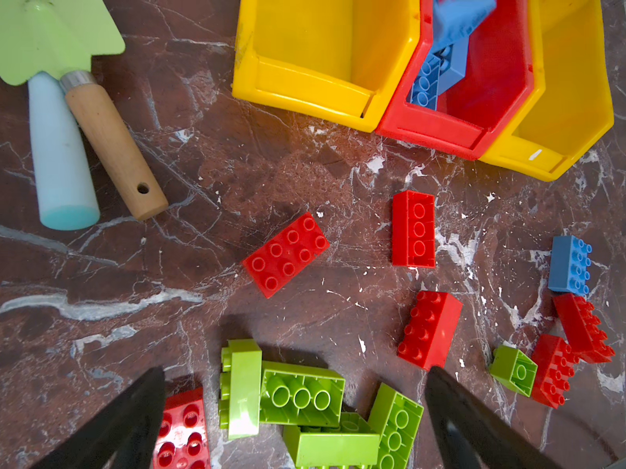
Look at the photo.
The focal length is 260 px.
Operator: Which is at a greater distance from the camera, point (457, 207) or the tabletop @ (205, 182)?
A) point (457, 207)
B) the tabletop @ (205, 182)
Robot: A
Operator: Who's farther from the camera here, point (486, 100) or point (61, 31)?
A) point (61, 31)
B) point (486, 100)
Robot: B
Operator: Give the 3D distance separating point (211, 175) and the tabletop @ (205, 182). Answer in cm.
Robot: 0.8 centimeters
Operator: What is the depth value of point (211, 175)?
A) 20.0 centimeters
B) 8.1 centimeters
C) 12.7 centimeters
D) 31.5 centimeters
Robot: A
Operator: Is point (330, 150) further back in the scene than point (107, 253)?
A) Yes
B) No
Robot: A
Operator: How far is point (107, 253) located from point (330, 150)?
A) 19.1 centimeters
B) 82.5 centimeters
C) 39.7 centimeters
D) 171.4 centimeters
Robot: A
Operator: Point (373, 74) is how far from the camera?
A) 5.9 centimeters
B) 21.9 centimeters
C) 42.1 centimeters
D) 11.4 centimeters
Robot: B
